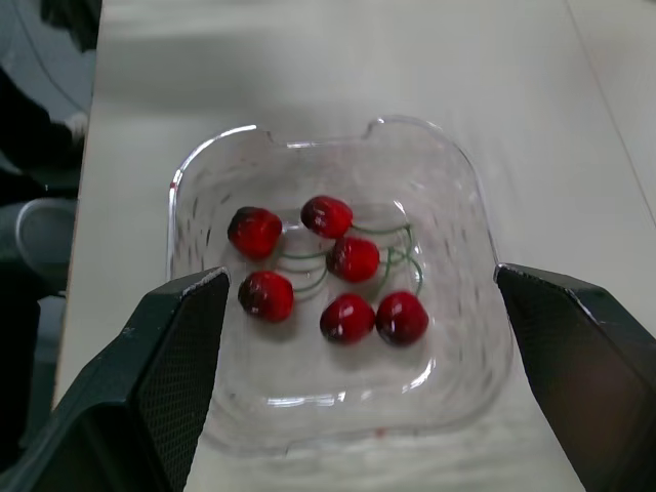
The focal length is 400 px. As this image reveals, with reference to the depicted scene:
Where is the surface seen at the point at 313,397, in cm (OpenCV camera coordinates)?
(-0.9, 8.6, 22.7)

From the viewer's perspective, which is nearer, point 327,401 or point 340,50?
point 327,401

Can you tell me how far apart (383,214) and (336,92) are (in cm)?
10.6

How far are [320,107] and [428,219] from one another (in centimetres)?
11.7

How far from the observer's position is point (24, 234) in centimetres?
35.8

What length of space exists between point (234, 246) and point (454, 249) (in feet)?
0.46

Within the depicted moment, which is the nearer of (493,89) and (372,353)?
(372,353)

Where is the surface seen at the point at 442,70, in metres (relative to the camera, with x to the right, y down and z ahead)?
(0.088, -0.138, 0.312)

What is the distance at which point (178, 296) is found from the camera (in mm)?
73

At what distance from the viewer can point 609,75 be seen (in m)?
0.31

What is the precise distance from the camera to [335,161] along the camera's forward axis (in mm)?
282

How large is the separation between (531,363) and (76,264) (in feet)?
0.87

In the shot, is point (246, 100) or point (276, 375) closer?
point (276, 375)

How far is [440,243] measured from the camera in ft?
0.85

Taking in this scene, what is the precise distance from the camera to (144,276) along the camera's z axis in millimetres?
251

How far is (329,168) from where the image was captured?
28.0cm

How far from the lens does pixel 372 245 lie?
24.2 cm

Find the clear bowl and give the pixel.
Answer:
[306, 384]
